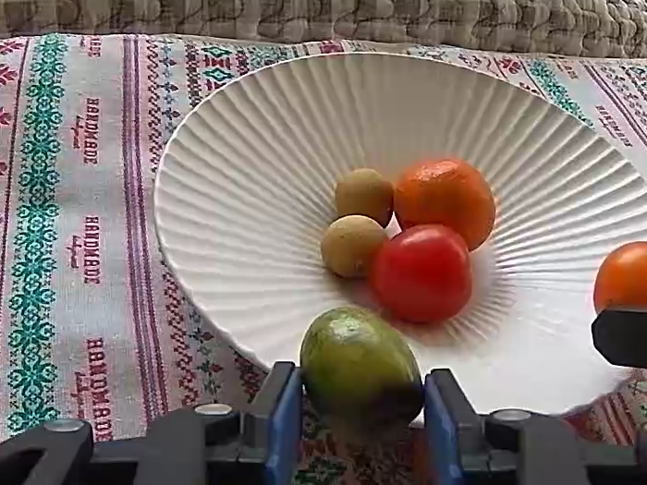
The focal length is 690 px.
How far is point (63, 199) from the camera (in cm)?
28.2
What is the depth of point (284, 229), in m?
0.276
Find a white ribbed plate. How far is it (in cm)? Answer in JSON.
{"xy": [251, 168], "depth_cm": 28.6}
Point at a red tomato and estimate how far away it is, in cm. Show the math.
Position in the image: (421, 281)
Opposite edges: (370, 273), (471, 273)
Span in the image = 471 - 370 = 101 px
Physical span ≈ 3.8 cm
Distance = focal length · physical span / span in the image = 690 · 3.8 / 101 = 26.0 cm
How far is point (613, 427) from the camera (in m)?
0.242
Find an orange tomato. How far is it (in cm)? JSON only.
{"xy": [641, 272], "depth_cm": 19.3}
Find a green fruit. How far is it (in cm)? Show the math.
Position in the image: (360, 368)
Opposite edges: (322, 314), (398, 433)
Span in the image = √((398 - 322)² + (433 - 314)²) = 141 px
Physical span ≈ 3.3 cm
Distance = focal length · physical span / span in the image = 690 · 3.3 / 141 = 16.1 cm
